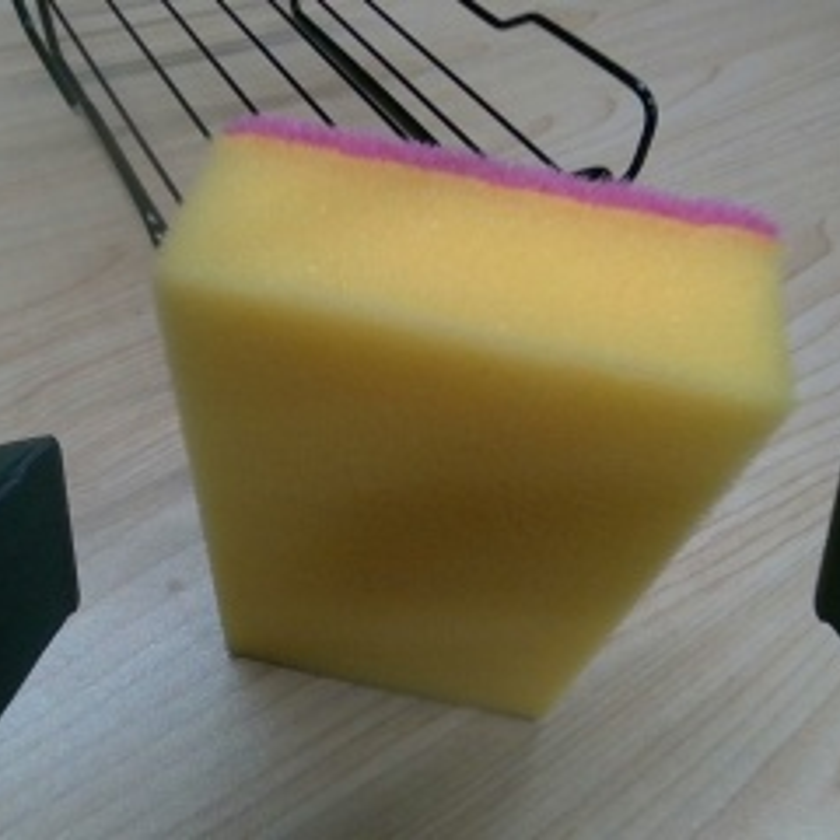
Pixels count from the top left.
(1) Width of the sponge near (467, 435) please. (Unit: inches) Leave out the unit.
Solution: 2.6
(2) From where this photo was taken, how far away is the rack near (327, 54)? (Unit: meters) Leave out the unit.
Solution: 0.312
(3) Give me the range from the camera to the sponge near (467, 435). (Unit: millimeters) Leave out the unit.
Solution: 91
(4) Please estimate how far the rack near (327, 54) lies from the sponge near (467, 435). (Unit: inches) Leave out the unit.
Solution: 10.6
